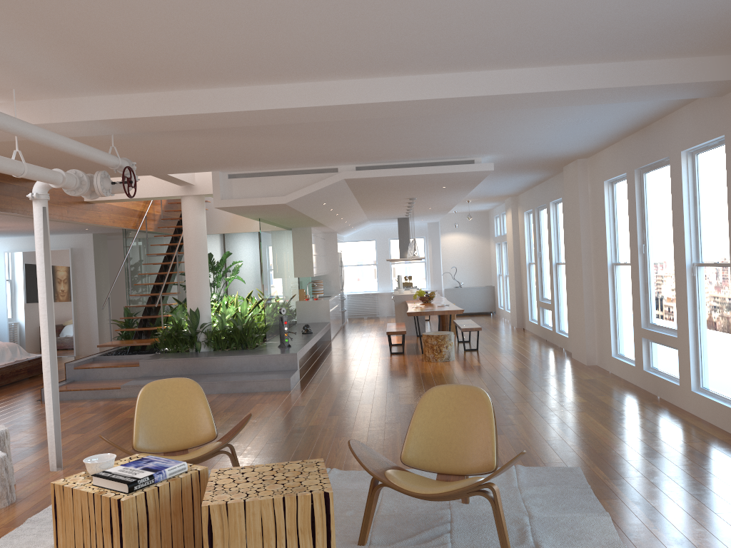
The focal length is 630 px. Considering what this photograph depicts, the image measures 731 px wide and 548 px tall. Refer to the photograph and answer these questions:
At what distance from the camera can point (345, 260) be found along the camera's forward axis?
58.3ft

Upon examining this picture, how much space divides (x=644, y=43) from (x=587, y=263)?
4.60 metres

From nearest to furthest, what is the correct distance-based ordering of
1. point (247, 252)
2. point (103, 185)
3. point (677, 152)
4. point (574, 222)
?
point (103, 185) < point (677, 152) < point (574, 222) < point (247, 252)

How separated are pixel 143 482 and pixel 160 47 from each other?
2402 mm

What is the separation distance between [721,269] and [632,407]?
5.21 feet

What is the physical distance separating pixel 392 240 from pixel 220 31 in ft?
46.9

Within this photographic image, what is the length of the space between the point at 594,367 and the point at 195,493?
6.35 meters

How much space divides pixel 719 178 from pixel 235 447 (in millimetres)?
4575

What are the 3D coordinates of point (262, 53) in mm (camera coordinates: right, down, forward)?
(-630, -1345, 3866)

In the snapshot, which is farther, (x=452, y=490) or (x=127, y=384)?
(x=127, y=384)

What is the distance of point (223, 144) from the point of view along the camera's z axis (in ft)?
20.0

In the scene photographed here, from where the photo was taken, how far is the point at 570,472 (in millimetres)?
4291

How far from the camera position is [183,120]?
473 centimetres

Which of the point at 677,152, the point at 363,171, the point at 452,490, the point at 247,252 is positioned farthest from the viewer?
the point at 247,252

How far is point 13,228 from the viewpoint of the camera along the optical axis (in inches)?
403

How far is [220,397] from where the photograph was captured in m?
7.44

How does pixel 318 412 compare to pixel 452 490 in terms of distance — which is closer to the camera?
pixel 452 490

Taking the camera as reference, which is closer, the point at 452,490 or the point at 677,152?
the point at 452,490

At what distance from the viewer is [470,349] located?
33.5 ft

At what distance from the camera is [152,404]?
437cm

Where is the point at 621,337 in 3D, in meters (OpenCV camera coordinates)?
(3.05, 0.75, 7.54)

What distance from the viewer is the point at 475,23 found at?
355 cm

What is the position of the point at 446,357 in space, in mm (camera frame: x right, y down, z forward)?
(1179, 1221, 9212)
